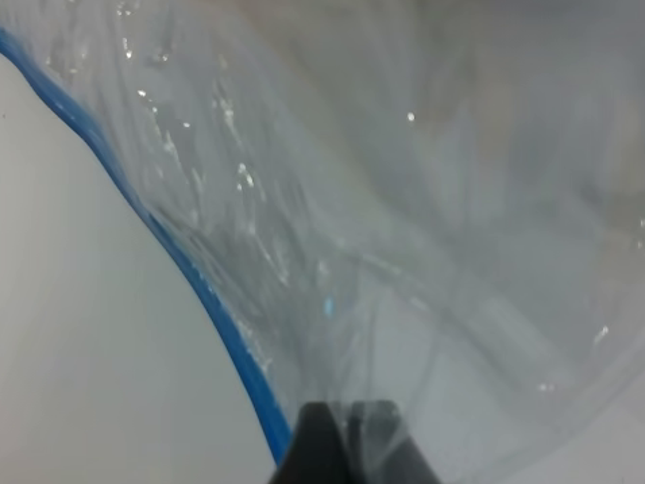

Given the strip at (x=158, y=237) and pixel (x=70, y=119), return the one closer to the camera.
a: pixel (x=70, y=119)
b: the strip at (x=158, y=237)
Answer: b
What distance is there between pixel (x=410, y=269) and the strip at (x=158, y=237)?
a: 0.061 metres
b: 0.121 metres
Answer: b
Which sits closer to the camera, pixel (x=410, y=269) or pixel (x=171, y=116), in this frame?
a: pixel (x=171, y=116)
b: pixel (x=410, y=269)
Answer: b
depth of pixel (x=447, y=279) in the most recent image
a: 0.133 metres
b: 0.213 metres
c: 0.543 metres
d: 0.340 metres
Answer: b
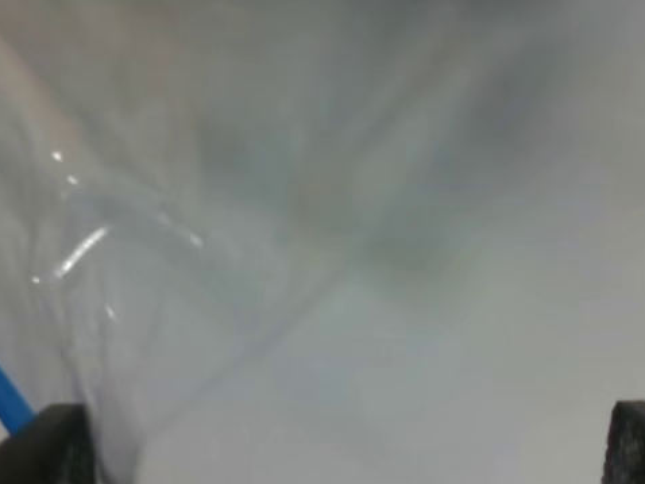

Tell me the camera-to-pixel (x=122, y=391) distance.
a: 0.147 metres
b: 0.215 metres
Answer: b
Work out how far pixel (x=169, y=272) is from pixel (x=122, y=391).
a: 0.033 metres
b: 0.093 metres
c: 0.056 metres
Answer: a
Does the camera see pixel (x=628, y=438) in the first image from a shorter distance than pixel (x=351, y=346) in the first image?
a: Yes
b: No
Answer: a
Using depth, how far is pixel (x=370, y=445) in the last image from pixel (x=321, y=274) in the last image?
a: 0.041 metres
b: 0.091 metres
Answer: a
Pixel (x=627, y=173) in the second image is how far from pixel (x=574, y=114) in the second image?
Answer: 0.017 metres
